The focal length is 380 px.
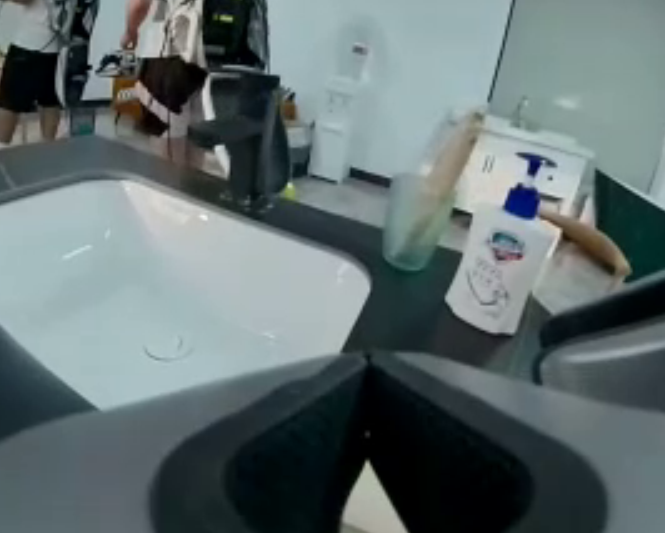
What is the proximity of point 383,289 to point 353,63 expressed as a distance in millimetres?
2845

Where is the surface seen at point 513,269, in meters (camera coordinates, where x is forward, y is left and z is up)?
(0.305, -0.154, -0.007)

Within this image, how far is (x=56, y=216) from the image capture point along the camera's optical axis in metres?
0.436

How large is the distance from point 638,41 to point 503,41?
1.119m

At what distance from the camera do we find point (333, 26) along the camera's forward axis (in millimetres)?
2677

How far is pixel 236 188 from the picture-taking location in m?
0.486

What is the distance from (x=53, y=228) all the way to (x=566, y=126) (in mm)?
3196

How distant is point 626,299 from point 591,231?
91.4cm

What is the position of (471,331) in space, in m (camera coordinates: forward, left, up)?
(0.342, -0.127, -0.064)

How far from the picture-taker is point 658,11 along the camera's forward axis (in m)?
1.837

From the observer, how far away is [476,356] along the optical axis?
0.312 meters

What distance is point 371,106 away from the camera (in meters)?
2.872

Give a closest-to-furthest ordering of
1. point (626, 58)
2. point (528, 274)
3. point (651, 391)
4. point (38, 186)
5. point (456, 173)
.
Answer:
1. point (651, 391)
2. point (528, 274)
3. point (456, 173)
4. point (38, 186)
5. point (626, 58)

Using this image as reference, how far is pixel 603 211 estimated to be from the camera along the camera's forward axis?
2.207 m

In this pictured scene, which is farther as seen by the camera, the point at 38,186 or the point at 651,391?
the point at 38,186

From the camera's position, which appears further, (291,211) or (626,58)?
(626,58)

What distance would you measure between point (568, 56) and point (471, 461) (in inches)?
127.79

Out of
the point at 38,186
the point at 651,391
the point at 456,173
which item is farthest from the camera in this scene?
the point at 38,186

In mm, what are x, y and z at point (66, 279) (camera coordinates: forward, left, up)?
(430, 332, -30)

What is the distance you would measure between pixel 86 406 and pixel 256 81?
38.1 centimetres

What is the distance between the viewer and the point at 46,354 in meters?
0.362

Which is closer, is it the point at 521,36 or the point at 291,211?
the point at 291,211

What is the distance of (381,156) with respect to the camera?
9.932 ft
